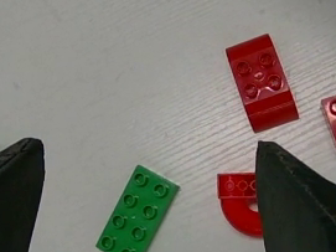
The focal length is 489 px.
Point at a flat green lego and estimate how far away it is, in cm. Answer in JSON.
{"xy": [137, 216], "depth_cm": 33.1}
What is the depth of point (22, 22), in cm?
40.5
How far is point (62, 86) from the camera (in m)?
0.38
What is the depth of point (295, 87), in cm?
33.0
